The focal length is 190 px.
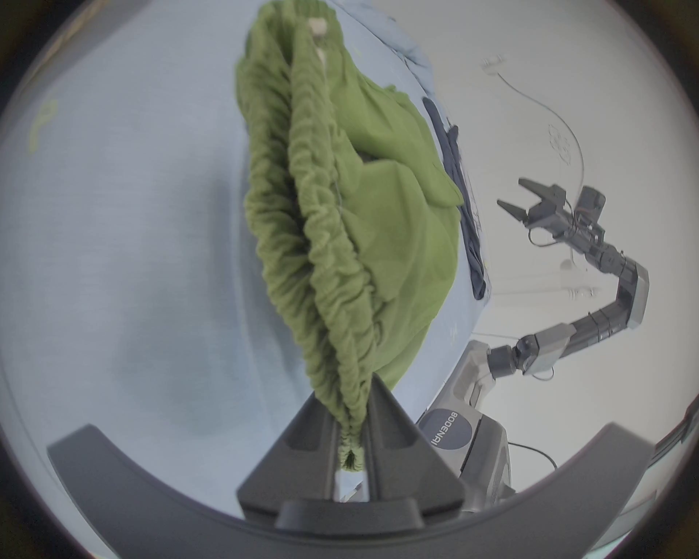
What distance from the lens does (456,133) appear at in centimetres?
59.1

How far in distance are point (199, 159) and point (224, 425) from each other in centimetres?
12.8

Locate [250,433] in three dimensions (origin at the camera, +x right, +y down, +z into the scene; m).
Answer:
(-0.051, 0.078, 0.072)

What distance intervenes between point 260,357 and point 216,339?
0.023 meters

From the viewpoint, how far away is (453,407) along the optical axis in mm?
240

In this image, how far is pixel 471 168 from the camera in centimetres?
78.7

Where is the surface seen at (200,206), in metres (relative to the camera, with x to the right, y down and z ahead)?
(-0.069, -0.034, 0.069)

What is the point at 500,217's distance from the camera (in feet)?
2.393

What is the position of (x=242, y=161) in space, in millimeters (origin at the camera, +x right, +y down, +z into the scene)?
(-59, -64, 83)

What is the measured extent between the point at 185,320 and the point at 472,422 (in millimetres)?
346

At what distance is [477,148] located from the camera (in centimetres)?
74.3

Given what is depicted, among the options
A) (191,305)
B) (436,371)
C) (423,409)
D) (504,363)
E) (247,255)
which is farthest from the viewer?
(504,363)

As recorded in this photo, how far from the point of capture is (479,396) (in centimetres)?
34.0

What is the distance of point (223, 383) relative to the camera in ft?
0.227

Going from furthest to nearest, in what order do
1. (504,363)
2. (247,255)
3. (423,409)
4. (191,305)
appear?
(504,363) > (423,409) > (247,255) > (191,305)

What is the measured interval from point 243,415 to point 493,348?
1.854 feet

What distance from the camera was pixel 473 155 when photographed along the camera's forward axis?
0.767 meters

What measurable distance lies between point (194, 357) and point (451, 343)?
361mm

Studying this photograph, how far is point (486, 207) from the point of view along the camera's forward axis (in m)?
0.765

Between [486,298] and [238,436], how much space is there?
3.121ft

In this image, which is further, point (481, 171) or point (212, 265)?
point (481, 171)
